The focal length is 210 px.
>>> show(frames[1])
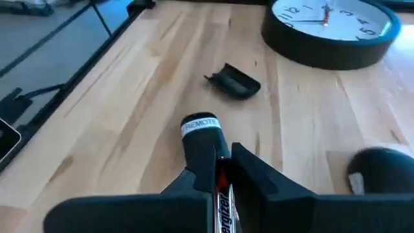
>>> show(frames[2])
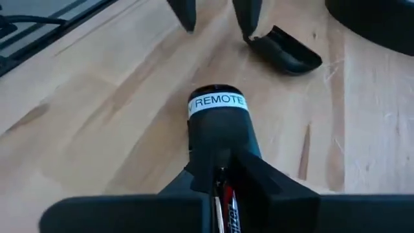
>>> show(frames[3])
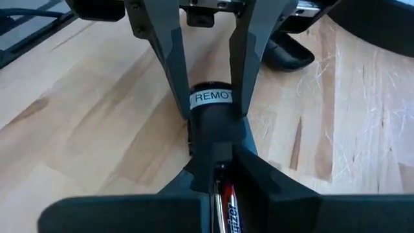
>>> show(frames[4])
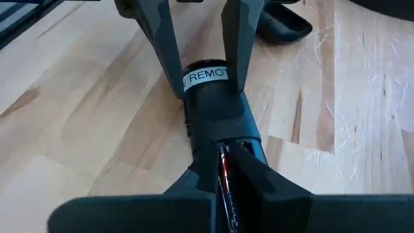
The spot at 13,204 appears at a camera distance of 10.8 centimeters.
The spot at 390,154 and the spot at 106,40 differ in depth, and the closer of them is the spot at 390,154.
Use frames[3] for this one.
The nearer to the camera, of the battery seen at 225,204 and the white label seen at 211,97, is the battery.
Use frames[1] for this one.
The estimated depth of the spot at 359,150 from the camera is 21.6 centimeters.
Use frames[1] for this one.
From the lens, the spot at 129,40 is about 35.9 centimeters away.
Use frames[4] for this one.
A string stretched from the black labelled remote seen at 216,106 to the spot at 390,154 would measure 11.5 centimeters.
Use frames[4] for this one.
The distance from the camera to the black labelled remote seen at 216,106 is 11.9 centimeters.
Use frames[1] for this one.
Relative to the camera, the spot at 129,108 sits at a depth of 25.6 centimeters.
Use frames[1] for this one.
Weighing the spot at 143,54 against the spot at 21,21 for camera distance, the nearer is the spot at 143,54.
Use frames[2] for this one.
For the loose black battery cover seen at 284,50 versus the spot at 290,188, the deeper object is the loose black battery cover seen at 284,50.
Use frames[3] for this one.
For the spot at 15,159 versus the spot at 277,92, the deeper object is the spot at 277,92.
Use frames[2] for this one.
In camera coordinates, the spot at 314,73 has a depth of 18.9 centimeters.
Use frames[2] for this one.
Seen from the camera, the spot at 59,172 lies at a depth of 12.4 centimeters.
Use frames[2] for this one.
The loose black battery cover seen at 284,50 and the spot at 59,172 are 19.4 centimeters apart.
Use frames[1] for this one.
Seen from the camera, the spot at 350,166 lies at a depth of 19.4 centimeters.
